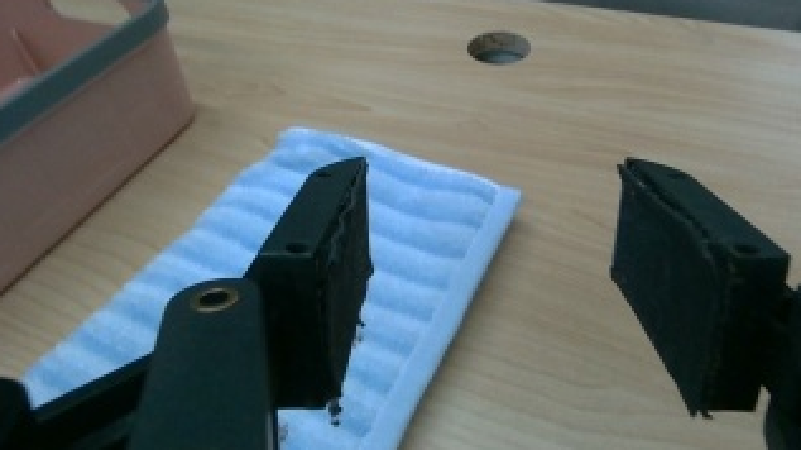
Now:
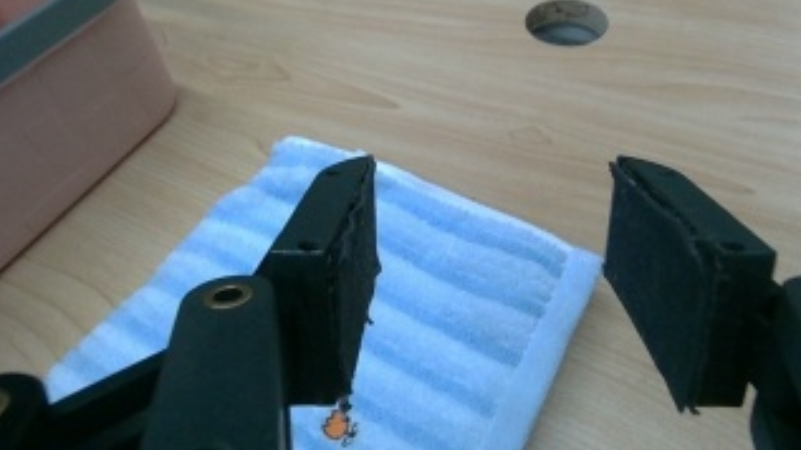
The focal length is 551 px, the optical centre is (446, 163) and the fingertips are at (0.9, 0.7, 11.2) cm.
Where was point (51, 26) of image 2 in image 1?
[103, 56]
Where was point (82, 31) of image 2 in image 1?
[124, 60]
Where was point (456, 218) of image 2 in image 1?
[418, 174]
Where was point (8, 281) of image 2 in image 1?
[48, 263]
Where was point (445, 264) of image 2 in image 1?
[412, 204]
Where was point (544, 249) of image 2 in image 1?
[481, 187]
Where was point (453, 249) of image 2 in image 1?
[417, 193]
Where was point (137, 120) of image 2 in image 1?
[167, 124]
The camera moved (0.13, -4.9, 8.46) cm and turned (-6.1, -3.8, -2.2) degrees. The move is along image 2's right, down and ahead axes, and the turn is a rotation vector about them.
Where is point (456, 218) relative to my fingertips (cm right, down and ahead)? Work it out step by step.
Match in image 1: (418, 174)
Lens distortion: small
With the camera's turn undone = (418, 174) rotated by (6.1, 3.8, 2.2) degrees = (455, 115)
Parallax in y = 115 - 218 = -103 px
Pixels from centre = 115 - 163 = -48 px
Depth = (focal length * move down - pixels from centre * move ahead) / parallax = (551 * (-4.9) - (-48) * 8.46) / (-103) = (-2699.9 - (-406.08)) / (-103) = -2293.82 / (-103) = 22.3 cm
Right of the camera = (x - centre x) * depth / focal length = (456 - 446) * 22.3 / 551 = 0.4 cm
Down from the camera = (y - centre y) * depth / focal length = (218 - 163) * 22.3 / 551 = 2.2 cm
Offset = (right, down, depth) - fingertips = (0.4, 2.2, 22.3) - (0.9, 0.7, 11.2) = (-0.5, 1.5, 11.1) cm
Between the fingers? no
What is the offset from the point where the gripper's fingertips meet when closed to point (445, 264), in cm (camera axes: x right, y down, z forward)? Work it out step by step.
Match in image 1: (412, 204)
Lens distortion: small
With the camera's turn undone = (412, 204) rotated by (6.1, 3.8, 2.2) degrees = (448, 145)
Parallax in y = 145 - 264 = -119 px
Pixels from centre = 145 - 163 = -18 px
Depth = (focal length * move down - pixels from centre * move ahead) / parallax = (551 * (-4.9) - (-18) * 8.46) / (-119) = (-2699.9 - (-152.28)) / (-119) = -2547.62 / (-119) = 21.4 cm
Right of the camera = (x - centre x) * depth / focal length = (445 - 446) * 21.4 / 551 = 0.0 cm
Down from the camera = (y - centre y) * depth / focal length = (264 - 163) * 21.4 / 551 = 3.9 cm
Offset = (right, down, depth) - fingertips = (0.0, 3.9, 21.4) - (0.9, 0.7, 11.2) = (-0.9, 3.2, 10.2) cm
Between the fingers? no
